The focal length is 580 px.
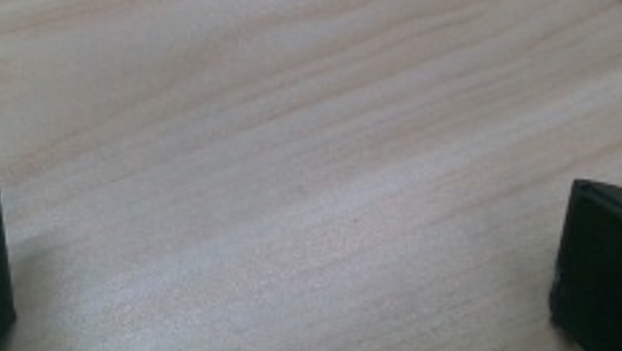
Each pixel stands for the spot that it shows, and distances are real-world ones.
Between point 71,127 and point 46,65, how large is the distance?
0.071ft

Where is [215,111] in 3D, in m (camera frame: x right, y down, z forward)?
(-0.025, -0.017, 0.149)

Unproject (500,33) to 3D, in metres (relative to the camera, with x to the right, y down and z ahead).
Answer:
(0.052, -0.040, 0.171)

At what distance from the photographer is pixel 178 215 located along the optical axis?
5.30 inches

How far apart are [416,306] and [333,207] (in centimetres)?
2.9

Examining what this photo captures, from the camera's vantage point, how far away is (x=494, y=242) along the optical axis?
14.2 centimetres

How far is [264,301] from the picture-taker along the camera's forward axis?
0.128 meters

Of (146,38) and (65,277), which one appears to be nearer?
(65,277)

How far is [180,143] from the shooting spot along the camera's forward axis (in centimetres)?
14.3

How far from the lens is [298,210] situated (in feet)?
0.456

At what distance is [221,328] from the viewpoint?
124 millimetres

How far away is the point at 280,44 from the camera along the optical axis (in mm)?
161

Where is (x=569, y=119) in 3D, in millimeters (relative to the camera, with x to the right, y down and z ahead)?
(65, -15, 161)

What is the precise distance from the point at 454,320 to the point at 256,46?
8.5cm

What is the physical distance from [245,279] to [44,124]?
0.066m

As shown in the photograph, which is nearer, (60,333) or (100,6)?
(60,333)

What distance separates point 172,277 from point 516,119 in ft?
0.314

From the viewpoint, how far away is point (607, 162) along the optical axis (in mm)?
156

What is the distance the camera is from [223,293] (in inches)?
5.02

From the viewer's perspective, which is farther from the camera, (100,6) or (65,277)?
(100,6)

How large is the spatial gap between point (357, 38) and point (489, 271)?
70mm
